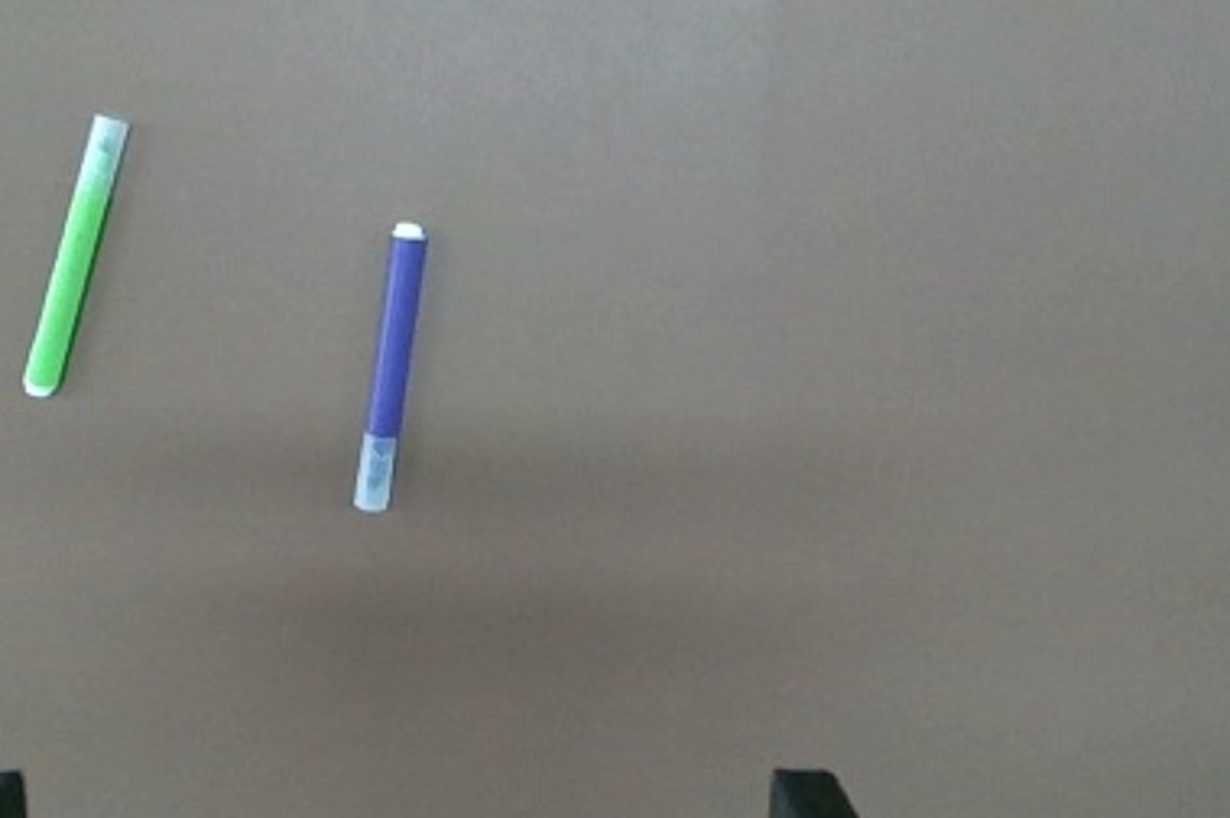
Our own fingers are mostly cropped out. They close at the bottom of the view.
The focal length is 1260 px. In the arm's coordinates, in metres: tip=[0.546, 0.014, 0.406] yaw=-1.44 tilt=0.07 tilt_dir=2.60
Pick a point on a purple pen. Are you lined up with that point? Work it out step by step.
Purple pen: at (387, 365)
Spot straight below the gripper: (500, 330)
Error right in the image ≈ -0.051 m
Error up in the image ≈ -0.013 m
Image right, in the arm's axes = (cos(yaw), sin(yaw)) = (cos(-1.44), sin(-1.44)) = (0.130, -0.991)
Image up, in the arm's axes = (-sin(yaw), cos(yaw)) = (0.991, 0.130)
Move = error right · image right + error up · image up = -0.051 · (0.130, -0.991) + (-0.013) · (0.991, 0.130) = (-0.020, 0.049) m
Target = tip + move = (0.546, 0.014) + (-0.020, 0.049) = (0.526, 0.063) m
Distance to move = √((-0.020)² + 0.049²) = 0.053 m
Lined up (within 0.02 m)? 0.053 ≥ 0.02, so no
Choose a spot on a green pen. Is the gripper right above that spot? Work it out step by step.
Green pen: at (79, 258)
Spot straight below the gripper: (500, 330)
Error right in the image ≈ -0.189 m
Error up in the image ≈ 0.037 m
Image right, in the arm's axes = (cos(yaw), sin(yaw)) = (cos(-1.44), sin(-1.44)) = (0.130, -0.991)
Image up, in the arm's axes = (-sin(yaw), cos(yaw)) = (0.991, 0.130)
Move = error right · image right + error up · image up = -0.189 · (0.130, -0.991) + 0.037 · (0.991, 0.130) = (0.012, 0.192) m
Target = tip + move = (0.546, 0.014) + (0.012, 0.192) = (0.558, 0.206) m
Distance to move = √(0.012² + 0.192²) = 0.192 m
Lined up (within 0.02 m)? 0.192 ≥ 0.02, so no
